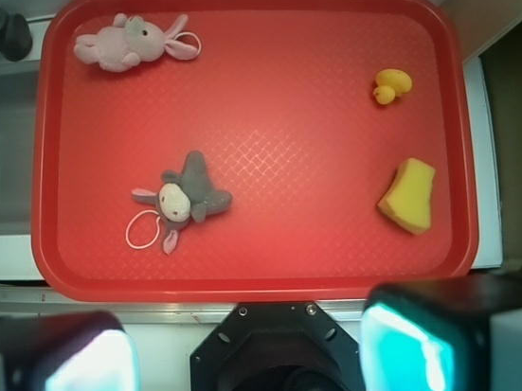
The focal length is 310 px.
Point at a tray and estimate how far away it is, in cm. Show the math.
Location: (276, 276)
Endpoints: (36, 144), (470, 144)
Span in the image = 470 - 36 = 434 px
Actual span ~ 40.1 cm
Depth = focal length * actual span / span in the image = 310 * 40.1 / 434 = 28.6 cm
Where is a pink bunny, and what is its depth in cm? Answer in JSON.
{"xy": [126, 43], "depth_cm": 27.0}
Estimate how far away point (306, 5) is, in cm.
29.7
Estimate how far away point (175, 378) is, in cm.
27.5
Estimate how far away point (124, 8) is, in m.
0.294
